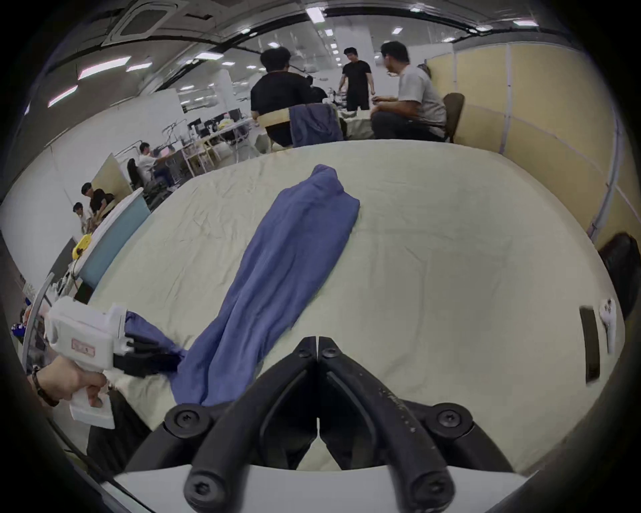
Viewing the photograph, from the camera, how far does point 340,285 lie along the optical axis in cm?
28.0

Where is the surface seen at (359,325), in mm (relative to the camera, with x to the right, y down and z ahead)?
(50, 88, 232)

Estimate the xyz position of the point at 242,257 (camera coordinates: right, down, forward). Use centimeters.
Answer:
(-15.7, 0.0, 35.8)

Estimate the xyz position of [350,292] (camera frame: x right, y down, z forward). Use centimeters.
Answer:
(4.3, 5.1, 26.8)

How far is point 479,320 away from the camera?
0.192 meters

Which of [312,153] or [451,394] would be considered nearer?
[451,394]

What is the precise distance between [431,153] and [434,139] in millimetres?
618

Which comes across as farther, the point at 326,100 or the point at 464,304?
the point at 326,100

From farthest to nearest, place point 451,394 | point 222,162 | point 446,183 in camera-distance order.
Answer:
point 222,162 → point 446,183 → point 451,394

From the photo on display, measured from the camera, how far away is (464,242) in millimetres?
286

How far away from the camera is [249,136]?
1.689 meters

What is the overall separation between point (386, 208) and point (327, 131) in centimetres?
99.5

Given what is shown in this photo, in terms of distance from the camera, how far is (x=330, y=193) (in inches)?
16.73

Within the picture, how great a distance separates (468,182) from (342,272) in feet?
1.610

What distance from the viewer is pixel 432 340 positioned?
196 mm

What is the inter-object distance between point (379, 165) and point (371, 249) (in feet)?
1.285

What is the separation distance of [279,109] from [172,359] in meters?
1.356

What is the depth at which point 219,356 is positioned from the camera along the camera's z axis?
0.732ft

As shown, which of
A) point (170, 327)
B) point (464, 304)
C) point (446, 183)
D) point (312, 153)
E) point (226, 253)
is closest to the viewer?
point (464, 304)

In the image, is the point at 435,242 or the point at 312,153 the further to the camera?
the point at 312,153

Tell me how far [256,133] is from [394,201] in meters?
2.013

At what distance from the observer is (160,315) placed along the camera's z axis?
29.4 cm

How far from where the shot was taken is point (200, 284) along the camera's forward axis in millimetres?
335
